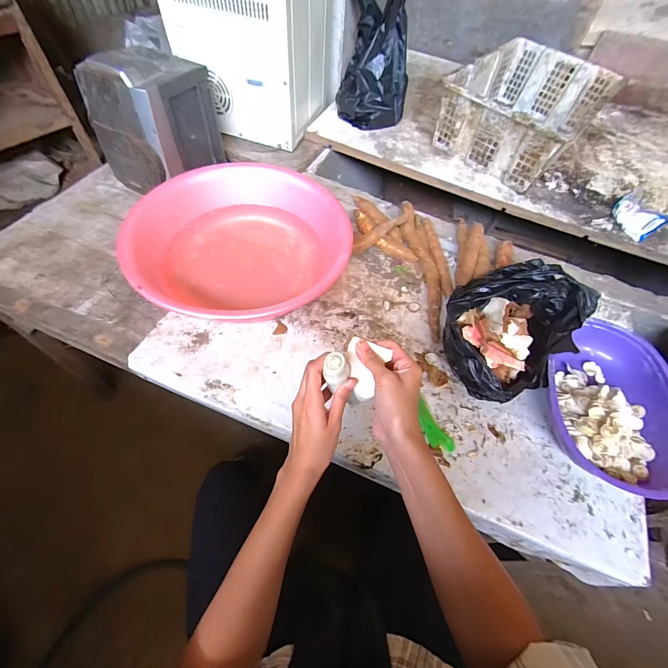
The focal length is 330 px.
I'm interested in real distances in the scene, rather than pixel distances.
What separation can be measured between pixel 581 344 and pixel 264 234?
2.313 ft

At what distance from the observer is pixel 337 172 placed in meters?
1.077

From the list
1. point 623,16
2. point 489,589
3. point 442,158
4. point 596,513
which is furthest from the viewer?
point 623,16

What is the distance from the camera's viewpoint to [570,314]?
601 mm

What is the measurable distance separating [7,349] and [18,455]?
376 mm

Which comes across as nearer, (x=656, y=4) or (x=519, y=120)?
(x=519, y=120)

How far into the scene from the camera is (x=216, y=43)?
29.86 inches

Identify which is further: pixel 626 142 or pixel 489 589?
pixel 626 142

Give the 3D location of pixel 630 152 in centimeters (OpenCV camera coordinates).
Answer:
(91.4, -55.8, 101.7)

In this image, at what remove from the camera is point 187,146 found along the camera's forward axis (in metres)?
0.741

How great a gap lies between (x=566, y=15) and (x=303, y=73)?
928mm

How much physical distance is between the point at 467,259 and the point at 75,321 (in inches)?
31.17

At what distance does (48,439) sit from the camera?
1.101m

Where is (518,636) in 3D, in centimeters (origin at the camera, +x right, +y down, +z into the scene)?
(14.8, 24.2, 26.5)

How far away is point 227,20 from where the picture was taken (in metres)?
0.723

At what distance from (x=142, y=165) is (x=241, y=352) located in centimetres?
48.4

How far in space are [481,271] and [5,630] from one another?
1364 millimetres

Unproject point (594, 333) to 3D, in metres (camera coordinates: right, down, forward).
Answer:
(0.493, 0.000, 0.625)

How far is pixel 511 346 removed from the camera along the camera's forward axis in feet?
1.931

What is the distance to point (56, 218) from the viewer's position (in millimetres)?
759

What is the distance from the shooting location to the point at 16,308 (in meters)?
0.634

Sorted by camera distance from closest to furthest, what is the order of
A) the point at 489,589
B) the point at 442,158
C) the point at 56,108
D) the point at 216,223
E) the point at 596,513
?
the point at 489,589 < the point at 596,513 < the point at 216,223 < the point at 442,158 < the point at 56,108

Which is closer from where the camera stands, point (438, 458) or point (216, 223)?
point (438, 458)
